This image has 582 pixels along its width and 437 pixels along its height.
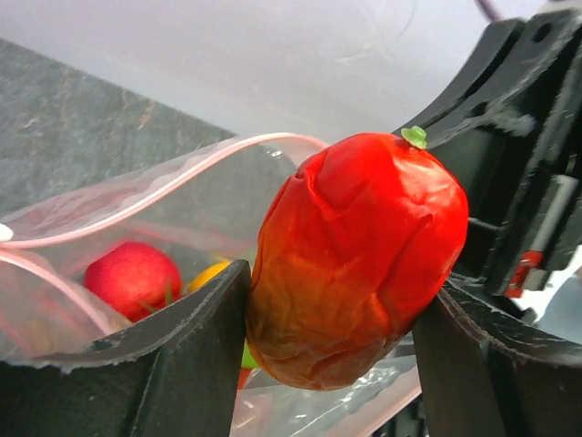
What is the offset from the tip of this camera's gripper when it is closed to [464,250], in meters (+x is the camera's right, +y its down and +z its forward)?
(0.054, -0.006, 0.000)

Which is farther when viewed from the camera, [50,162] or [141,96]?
[141,96]

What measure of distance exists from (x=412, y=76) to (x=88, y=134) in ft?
1.40

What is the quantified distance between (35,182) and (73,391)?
1.558 feet

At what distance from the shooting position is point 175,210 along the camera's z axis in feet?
1.55

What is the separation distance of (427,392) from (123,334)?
0.09 meters

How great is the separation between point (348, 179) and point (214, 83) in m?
0.56

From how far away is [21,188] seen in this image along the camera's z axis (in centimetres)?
44.4

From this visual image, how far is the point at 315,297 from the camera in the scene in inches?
4.22

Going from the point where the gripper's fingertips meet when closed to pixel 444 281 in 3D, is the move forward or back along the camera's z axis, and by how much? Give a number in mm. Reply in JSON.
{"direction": "back", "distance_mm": 45}

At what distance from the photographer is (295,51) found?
1.771 ft

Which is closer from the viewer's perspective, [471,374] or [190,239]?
[471,374]

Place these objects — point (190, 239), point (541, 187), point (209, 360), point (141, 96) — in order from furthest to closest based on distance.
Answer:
point (141, 96), point (190, 239), point (541, 187), point (209, 360)

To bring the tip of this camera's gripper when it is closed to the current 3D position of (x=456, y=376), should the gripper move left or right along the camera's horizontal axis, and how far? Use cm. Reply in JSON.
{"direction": "right", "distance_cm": 2.4}

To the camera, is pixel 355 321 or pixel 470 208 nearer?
pixel 355 321

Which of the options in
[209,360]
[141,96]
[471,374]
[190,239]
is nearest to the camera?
[471,374]

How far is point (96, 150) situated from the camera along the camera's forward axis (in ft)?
1.66

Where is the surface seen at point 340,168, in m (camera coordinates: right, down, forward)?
(0.013, -0.013, 0.099)

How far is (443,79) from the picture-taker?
51.2 cm

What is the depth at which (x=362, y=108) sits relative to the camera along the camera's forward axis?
0.57m

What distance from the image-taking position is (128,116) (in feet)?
1.85

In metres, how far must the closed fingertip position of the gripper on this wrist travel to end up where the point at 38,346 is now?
0.31

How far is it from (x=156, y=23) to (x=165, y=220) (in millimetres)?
294

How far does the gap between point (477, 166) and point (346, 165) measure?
0.07 m

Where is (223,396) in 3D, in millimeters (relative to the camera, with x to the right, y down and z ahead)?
(-19, 50, 112)

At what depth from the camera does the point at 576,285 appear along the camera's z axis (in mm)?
611

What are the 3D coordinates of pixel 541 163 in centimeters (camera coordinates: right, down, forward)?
(8.8, -1.9, 12.9)
